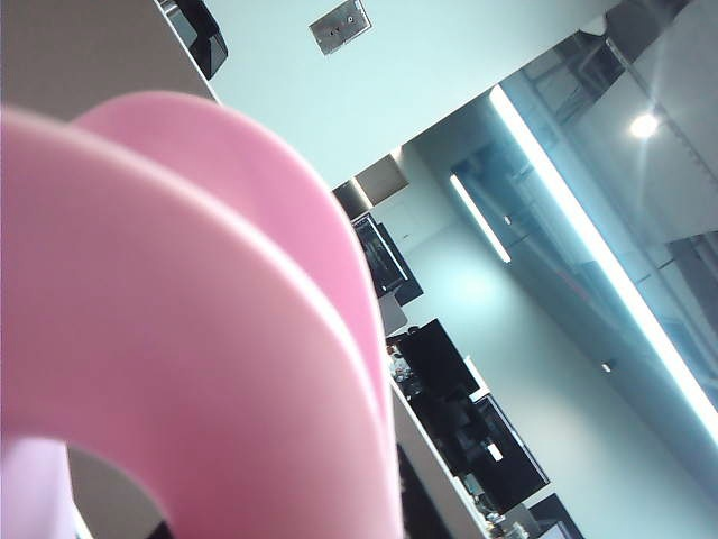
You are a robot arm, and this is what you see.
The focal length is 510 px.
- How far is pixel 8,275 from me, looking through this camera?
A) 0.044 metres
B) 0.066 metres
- B
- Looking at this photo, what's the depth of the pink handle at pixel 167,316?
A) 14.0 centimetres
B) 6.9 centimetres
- B
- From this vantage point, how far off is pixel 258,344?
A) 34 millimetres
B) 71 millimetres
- B
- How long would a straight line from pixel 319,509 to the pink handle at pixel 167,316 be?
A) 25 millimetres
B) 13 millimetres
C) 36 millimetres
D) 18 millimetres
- C
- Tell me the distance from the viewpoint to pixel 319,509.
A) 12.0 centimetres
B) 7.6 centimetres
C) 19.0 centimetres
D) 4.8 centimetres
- B
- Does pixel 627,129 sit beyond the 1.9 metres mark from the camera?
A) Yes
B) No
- A
